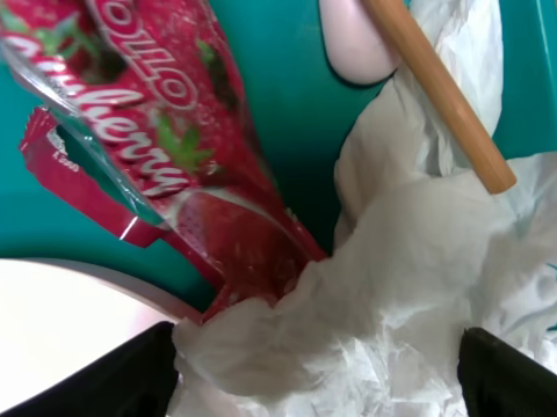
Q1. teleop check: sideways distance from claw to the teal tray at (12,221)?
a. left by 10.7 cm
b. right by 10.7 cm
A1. a.

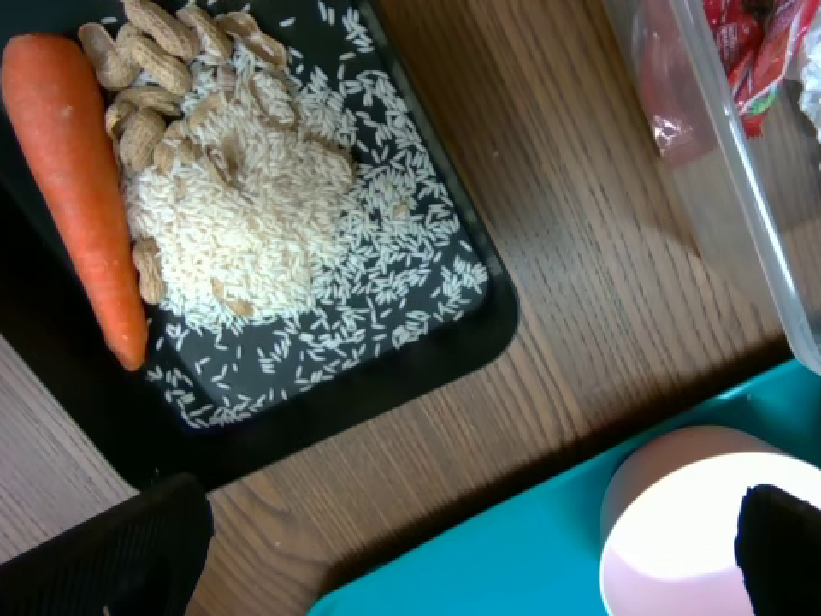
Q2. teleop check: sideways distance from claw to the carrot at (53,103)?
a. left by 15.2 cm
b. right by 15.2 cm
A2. a.

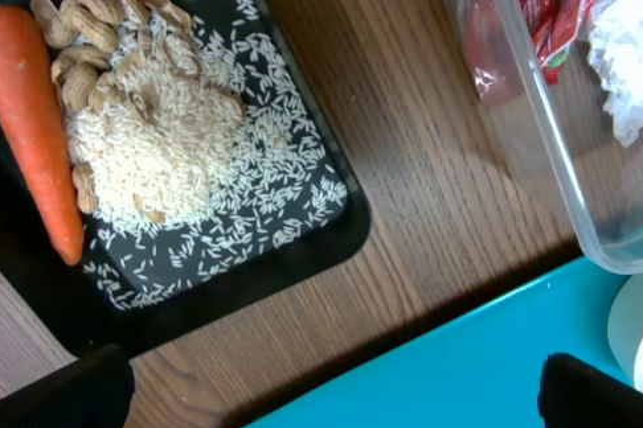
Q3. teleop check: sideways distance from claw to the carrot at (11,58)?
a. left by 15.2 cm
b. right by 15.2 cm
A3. a.

